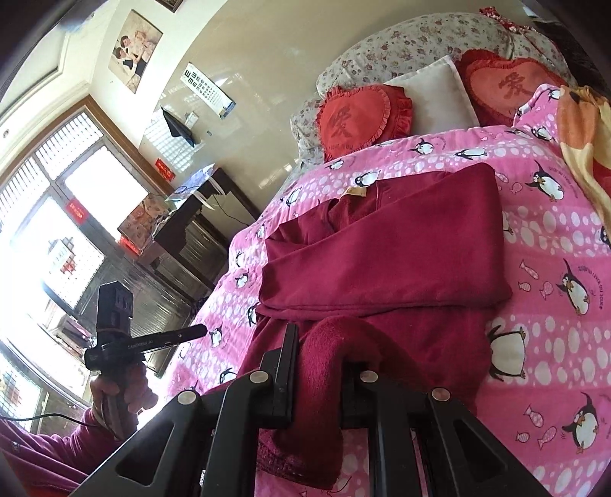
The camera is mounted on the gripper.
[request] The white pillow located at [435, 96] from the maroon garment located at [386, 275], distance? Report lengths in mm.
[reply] 675mm
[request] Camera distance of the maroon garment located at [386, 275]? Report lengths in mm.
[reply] 249mm
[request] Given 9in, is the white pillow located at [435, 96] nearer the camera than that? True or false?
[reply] false
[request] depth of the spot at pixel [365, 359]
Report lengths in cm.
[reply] 9.2cm
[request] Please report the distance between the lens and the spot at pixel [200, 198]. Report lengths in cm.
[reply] 159.1cm
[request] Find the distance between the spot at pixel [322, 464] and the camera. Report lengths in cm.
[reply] 6.2cm
